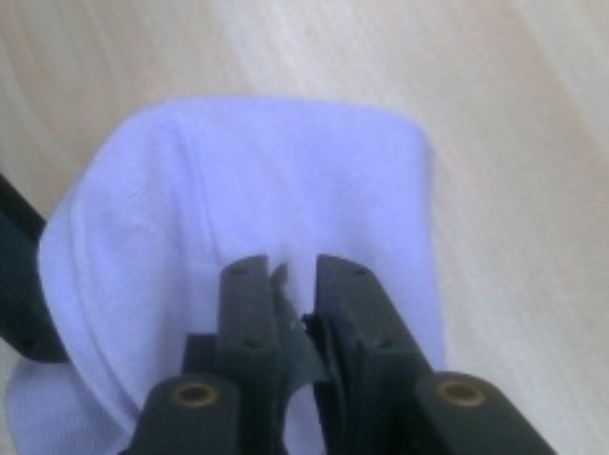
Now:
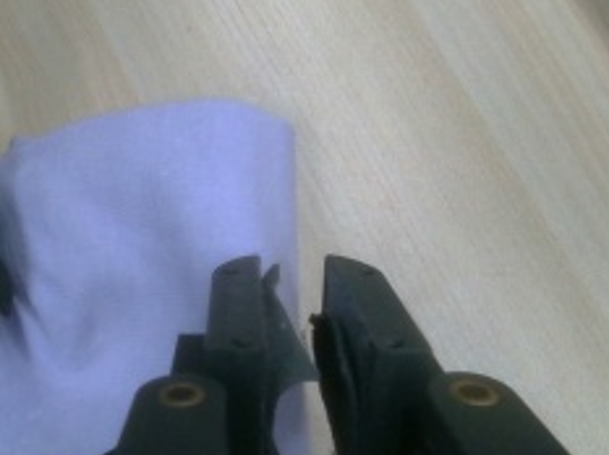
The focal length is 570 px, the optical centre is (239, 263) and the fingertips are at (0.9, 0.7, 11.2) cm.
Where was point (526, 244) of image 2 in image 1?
out of view
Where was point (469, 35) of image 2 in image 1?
[581, 54]
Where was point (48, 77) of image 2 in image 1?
[169, 72]
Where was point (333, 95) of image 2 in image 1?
[447, 106]
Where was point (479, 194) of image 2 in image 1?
[588, 209]
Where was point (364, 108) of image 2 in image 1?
[477, 120]
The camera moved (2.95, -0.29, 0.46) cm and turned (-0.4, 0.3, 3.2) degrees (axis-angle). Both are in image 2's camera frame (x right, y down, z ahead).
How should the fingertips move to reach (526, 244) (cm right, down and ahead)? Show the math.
Match in image 1: out of view, so can't triangulate
Depth ≈ 14.6 cm
Right of the camera = (x - centre x) × depth / focal length = (526 - 239) × 14.6 / 570 = 7.4 cm
Down from the camera = (y - centre y) × depth / focal length = (244 - 263) × 14.6 / 570 = -0.5 cm
From the fingertips = (right, down, depth) - fingertips = (7.4, -0.5, 14.6) - (0.9, 0.7, 11.2) = (6.5, -1.2, 3.4) cm
Would the fingertips close on that exact spot? no
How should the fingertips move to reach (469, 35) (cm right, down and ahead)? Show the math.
Match in image 1: (581, 54)
Lens distortion: small
Corrected for the turn = (581, 54) rotated by (0.4, -0.3, -3.2) degrees = (566, 31)
Parallax in x = 566 - 469 = 97 px
Pixels from centre = 566 - 239 = 327 px
Depth = (focal length × move right - pixels from centre × move ahead) / parallax = (570 × 2.95 - 327 × 0.46) / 97 = (1681.5 - 150.42) / 97 = 1531.08 / 97 = 15.8 cm
Right of the camera = (x - centre x) × depth / focal length = (469 - 239) × 15.8 / 570 = 6.4 cm
Down from the camera = (y - centre y) × depth / focal length = (35 - 263) × 15.8 / 570 = -6.3 cm
From the fingertips = (right, down, depth) - fingertips = (6.4, -6.3, 15.8) - (0.9, 0.7, 11.2) = (5.5, -7.0, 4.6) cm
Would the fingertips close on that exact spot? no
